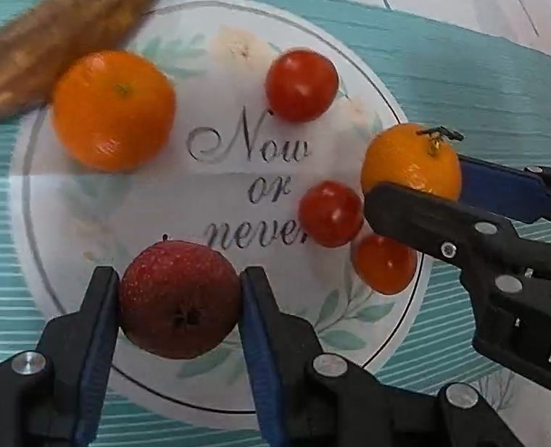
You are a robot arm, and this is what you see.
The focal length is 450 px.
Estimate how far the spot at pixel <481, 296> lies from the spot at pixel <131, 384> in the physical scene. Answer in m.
0.123 m
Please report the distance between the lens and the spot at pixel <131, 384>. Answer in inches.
6.1 in
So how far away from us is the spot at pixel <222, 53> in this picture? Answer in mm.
203 mm
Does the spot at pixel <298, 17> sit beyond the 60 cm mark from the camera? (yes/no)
no
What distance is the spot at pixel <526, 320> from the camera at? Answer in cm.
8.6 cm
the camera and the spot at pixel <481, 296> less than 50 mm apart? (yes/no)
no
